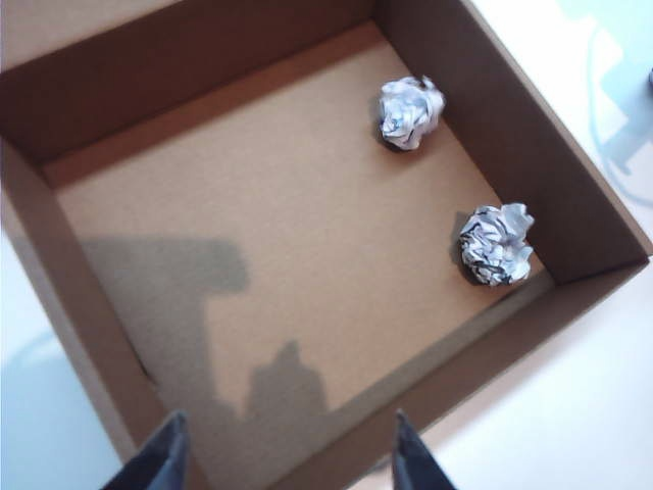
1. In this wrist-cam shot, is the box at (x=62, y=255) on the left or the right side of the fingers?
left
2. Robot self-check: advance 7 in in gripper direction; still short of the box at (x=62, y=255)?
no
